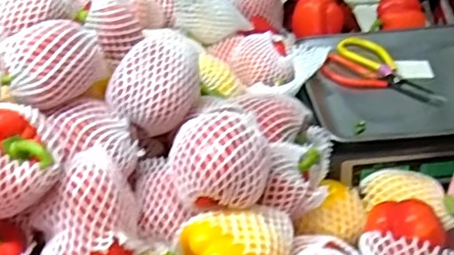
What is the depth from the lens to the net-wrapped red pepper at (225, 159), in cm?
57.8
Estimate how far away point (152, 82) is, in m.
0.587
